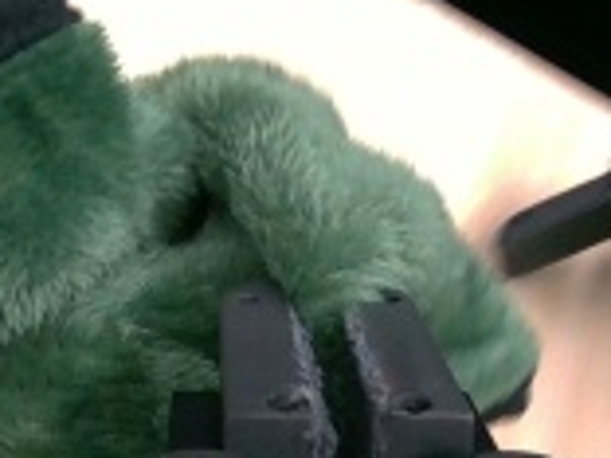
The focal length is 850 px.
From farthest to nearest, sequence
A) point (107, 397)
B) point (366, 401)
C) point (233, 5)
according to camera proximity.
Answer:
1. point (233, 5)
2. point (107, 397)
3. point (366, 401)

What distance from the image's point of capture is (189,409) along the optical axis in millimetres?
91

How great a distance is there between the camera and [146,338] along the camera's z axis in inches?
4.55

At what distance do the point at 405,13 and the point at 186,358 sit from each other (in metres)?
0.279

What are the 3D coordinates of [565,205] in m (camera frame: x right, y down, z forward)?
(0.076, -0.006, 0.260)

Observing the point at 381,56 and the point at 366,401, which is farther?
the point at 381,56

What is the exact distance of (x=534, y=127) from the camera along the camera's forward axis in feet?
1.127

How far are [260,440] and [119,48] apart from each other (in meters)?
0.225

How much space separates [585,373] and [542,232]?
0.045m

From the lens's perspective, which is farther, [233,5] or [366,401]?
[233,5]

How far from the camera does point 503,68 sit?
0.363m

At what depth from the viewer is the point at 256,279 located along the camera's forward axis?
0.397ft

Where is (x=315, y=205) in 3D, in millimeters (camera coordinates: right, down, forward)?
(1, -3, 116)

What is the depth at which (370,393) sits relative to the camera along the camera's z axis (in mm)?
83

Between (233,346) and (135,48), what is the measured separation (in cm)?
21.1

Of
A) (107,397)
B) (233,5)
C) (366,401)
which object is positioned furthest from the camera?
(233,5)

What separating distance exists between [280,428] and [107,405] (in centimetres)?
4.2

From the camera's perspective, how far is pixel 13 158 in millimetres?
114

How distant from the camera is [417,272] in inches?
4.93

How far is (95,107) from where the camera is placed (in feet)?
0.397

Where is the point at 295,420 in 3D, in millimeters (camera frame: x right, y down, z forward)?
(-1, 18, 79)

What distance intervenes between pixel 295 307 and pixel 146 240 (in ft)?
0.099
